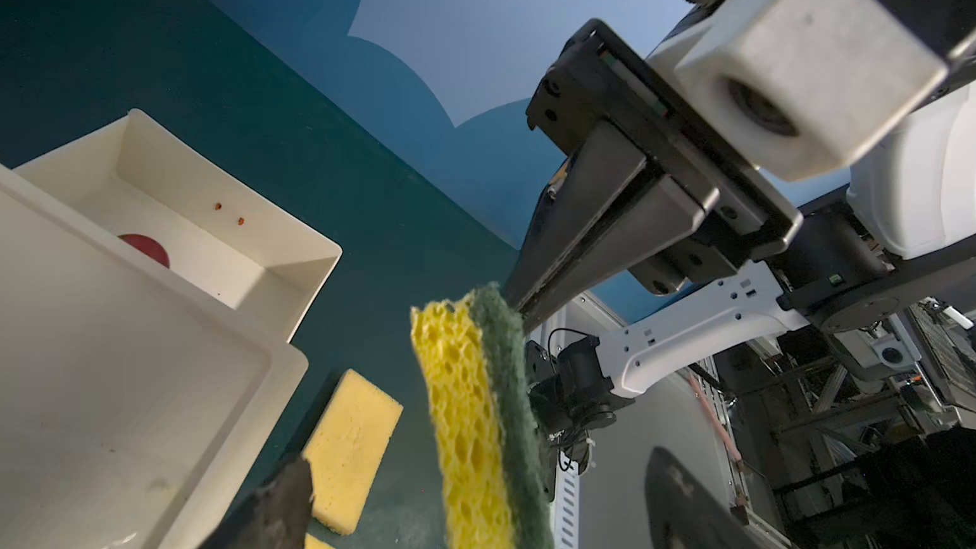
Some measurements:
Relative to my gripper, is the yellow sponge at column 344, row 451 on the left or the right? left
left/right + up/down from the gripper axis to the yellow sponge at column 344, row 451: 11.8 cm to the left, 25.5 cm down
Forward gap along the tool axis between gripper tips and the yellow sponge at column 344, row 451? about 18.6 cm
